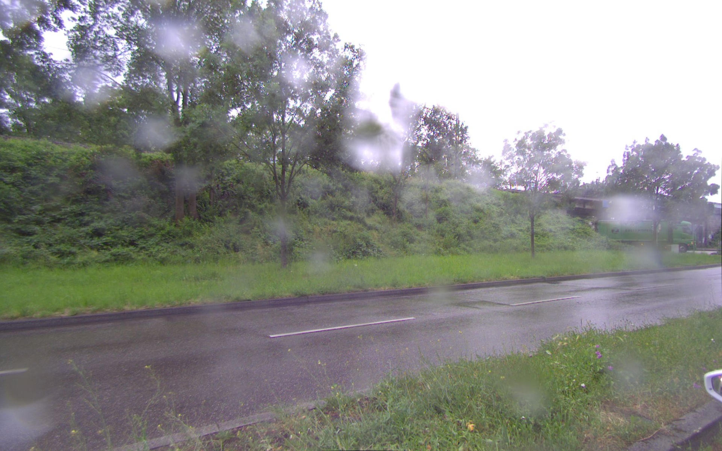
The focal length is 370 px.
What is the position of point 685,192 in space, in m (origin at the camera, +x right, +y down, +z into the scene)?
(25.43, -2.73, 29.28)

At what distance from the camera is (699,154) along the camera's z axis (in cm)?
2600

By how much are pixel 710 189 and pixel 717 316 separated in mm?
27406

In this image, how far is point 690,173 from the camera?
2609cm

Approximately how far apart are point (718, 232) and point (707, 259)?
200 feet

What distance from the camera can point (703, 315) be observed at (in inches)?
234

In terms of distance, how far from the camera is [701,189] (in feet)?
84.1

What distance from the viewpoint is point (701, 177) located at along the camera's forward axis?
1044 inches

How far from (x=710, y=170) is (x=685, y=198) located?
118 inches

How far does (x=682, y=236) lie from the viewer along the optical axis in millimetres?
43972

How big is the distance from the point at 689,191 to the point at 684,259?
21.3ft

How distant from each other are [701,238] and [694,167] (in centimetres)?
5550

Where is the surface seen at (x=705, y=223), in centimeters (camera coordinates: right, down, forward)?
(6264, -78, 6786)

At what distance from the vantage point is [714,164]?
85.6ft

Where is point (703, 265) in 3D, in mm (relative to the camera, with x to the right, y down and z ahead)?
(21487, 2253, 23388)

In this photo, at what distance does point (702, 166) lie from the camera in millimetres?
26291

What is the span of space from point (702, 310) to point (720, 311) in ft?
2.00

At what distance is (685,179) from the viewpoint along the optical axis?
2972 centimetres
